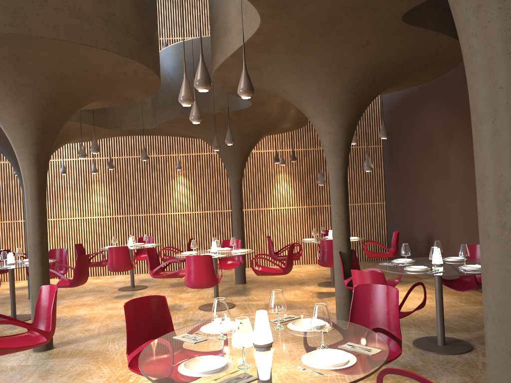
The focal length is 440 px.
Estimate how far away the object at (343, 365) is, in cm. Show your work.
Opposite edges: (301, 362), (356, 358)
Actual size ~ 33.3 cm
Size in the image = sqrt((356 - 301)**2 + (362 - 358)**2) = 55 px
Depth = focal length * actual size / size in the image = 440 * 33.3 / 55 = 266.4 cm
